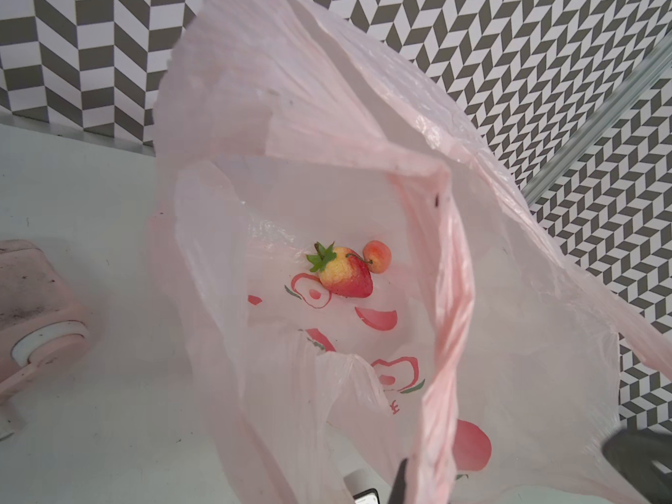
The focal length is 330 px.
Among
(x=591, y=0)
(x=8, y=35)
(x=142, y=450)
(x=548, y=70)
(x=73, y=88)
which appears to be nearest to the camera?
(x=142, y=450)

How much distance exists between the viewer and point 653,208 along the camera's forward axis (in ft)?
1.698

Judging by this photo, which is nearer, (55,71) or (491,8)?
(55,71)

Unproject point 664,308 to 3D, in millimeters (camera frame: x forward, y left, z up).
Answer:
(490, -600, -92)

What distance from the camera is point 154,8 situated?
0.357 metres

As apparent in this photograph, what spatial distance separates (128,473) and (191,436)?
4.0cm

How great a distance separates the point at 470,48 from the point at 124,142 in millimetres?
439

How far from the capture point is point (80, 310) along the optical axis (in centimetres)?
25.7

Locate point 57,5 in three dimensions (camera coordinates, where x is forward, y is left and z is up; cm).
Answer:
(34.3, 21.8, 18.5)

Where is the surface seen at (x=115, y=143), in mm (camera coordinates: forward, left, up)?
(431, 232, 107)

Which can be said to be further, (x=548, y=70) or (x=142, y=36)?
(x=548, y=70)

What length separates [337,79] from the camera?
11.1 centimetres

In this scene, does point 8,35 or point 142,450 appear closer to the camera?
point 142,450

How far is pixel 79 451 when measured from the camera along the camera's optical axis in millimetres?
249

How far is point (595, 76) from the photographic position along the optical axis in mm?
526

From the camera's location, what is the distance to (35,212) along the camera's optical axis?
34.0 cm

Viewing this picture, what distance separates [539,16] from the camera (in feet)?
1.422

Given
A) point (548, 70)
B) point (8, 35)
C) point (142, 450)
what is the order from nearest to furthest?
point (142, 450) → point (8, 35) → point (548, 70)

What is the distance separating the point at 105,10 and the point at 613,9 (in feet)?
2.051

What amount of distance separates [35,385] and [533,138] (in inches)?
29.04

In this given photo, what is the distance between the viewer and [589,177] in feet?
2.021

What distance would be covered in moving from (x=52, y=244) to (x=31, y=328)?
11.4 centimetres

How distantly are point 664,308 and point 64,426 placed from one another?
0.814 meters
